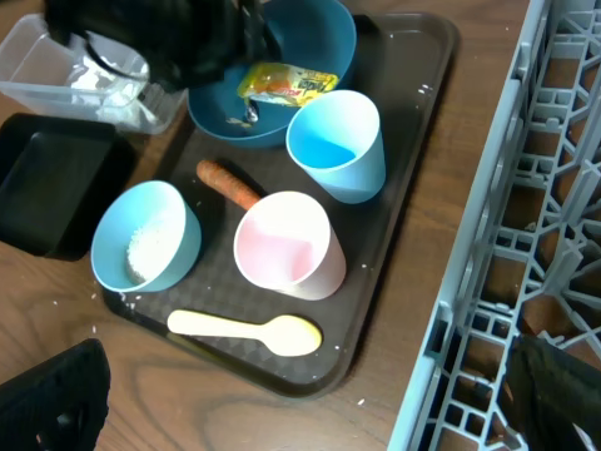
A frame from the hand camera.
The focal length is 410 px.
<question>How wide is the bowl at pixel column 152, row 202, so I know how far to open the claw?</question>
<answer>11.6 cm.</answer>
<question>Quick one: depth of the bowl at pixel column 152, row 202?</question>
<answer>44.2 cm.</answer>
<question>What distance separates the bowl at pixel column 152, row 202 from the black tray at pixel column 406, row 41?</question>
<answer>32.6 cm.</answer>
<question>distance camera the black tray at pixel column 406, row 41</question>
<answer>43.7 cm.</answer>
